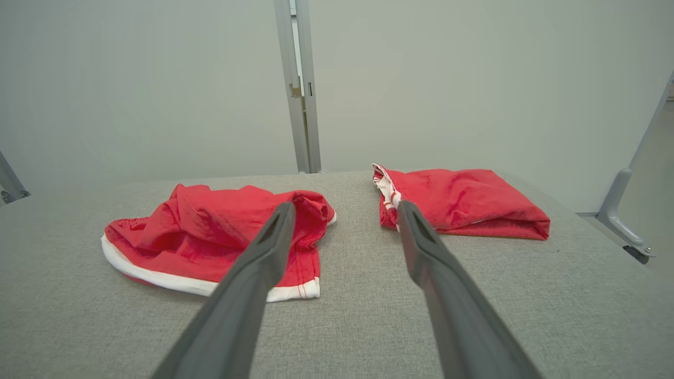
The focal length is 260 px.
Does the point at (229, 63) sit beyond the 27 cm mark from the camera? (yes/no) Yes
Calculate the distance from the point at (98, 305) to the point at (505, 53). approx 93.8 cm
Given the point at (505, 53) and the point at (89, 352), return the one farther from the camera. The point at (505, 53), it's more distant.
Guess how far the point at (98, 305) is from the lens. About 25.1 cm from the camera.
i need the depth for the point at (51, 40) It's about 64.3 cm away.
